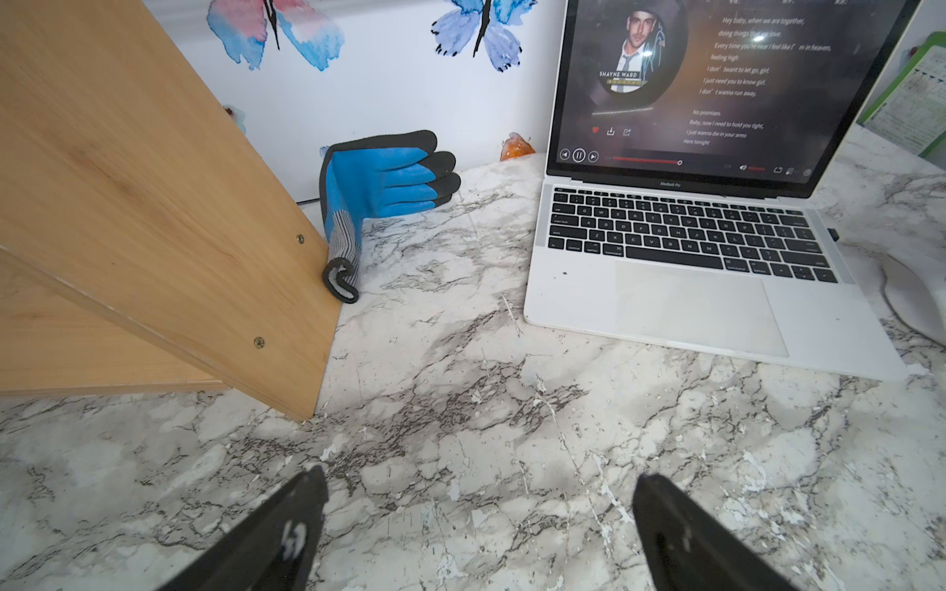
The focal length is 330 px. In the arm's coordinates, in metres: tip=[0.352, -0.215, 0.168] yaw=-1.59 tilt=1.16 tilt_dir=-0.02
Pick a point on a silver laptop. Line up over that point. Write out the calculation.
Silver laptop: pixel (711, 97)
Where the gripper would land: (481, 546)
Gap right in the image ≈ 0.243 m
Gap up in the image ≈ 0.349 m
Image right, in the arm's axes = (cos(yaw), sin(yaw)) = (cos(-1.59), sin(-1.59)) = (-0.019, -1.000)
Image up, in the arm's axes = (-sin(yaw), cos(yaw)) = (1.000, -0.019)
Move = gap right × image right + gap up × image up = 0.243 × (-0.019, -1.000) + 0.349 × (1.000, -0.019) = (0.344, -0.250) m
Target = tip + move = (0.352, -0.215) + (0.344, -0.250) = (0.696, -0.465) m
Length of the move = √(0.344² + (-0.250)²) = 0.425 m
Lined up before moving (within 0.02 m)? 0.425 ≥ 0.02, so no
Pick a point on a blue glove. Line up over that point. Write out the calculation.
Blue glove: pixel (386, 175)
Where the gripper would land: (481, 546)
Gap right in the image ≈ -0.100 m
Gap up in the image ≈ 0.308 m
Image right, in the arm's axes = (cos(yaw), sin(yaw)) = (cos(-1.59), sin(-1.59)) = (-0.019, -1.000)
Image up, in the arm's axes = (-sin(yaw), cos(yaw)) = (1.000, -0.019)
Move = gap right × image right + gap up × image up = -0.100 × (-0.019, -1.000) + 0.308 × (1.000, -0.019) = (0.310, 0.094) m
Target = tip + move = (0.352, -0.215) + (0.310, 0.094) = (0.662, -0.121) m
Length of the move = √(0.310² + 0.094²) = 0.324 m
Lined up before moving (within 0.02 m)? 0.324 ≥ 0.02, so no
